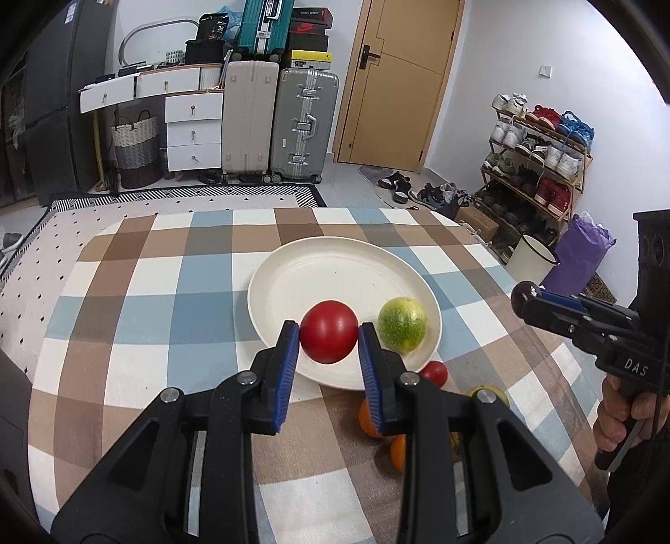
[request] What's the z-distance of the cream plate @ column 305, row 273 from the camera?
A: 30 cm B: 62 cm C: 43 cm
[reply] A
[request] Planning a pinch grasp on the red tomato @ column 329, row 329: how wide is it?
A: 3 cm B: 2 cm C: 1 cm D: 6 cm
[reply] A
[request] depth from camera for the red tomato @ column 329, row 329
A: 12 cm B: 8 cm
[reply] A
